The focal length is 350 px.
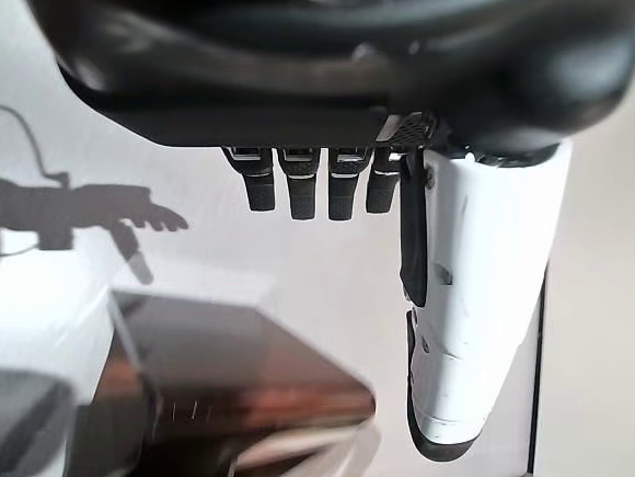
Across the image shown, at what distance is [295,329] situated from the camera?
89.5 cm

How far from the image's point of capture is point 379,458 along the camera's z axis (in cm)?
111.3

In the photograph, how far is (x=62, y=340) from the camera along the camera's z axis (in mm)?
609

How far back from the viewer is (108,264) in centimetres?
64.5

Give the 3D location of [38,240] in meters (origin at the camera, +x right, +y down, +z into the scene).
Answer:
(-0.450, 0.004, 0.584)

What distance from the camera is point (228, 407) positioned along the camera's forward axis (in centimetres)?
39.0

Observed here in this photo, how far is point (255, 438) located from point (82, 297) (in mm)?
422

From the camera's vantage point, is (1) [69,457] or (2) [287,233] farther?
(2) [287,233]

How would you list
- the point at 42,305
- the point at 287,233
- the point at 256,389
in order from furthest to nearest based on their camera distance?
the point at 287,233
the point at 42,305
the point at 256,389

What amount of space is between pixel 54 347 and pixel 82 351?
1.67 inches

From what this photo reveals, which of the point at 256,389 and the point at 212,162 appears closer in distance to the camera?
the point at 256,389

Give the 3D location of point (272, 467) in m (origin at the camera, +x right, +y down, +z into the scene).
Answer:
(-0.053, 0.263, 0.408)

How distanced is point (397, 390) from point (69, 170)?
41.69 inches

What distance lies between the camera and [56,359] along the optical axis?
1.984 ft

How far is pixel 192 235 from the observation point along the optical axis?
2.399ft

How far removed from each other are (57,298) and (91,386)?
16.9cm

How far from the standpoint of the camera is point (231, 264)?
78.4 cm

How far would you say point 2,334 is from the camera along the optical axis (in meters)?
0.562

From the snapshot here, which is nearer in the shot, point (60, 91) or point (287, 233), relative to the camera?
point (60, 91)

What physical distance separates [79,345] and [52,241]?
0.185 m

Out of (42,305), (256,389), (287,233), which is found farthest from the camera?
(287,233)

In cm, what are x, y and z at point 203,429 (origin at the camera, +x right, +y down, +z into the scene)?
(-11.9, 19.7, 36.8)

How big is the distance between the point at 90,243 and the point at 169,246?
12.9 centimetres
